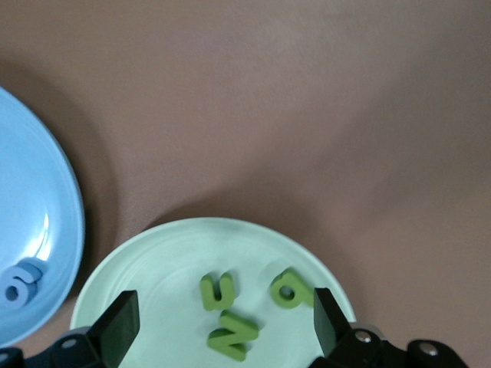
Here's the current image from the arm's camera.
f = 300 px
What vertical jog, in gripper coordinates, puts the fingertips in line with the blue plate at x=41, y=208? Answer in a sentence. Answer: The gripper should go 37mm up.
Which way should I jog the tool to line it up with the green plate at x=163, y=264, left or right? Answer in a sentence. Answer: For the green plate at x=163, y=264, it's left.
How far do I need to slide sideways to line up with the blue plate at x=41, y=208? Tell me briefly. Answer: Looks like 137mm left.
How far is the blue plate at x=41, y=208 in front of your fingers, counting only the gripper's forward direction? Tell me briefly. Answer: About 54mm along the axis.
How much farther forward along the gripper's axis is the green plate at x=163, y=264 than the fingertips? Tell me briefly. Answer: 50mm or so.
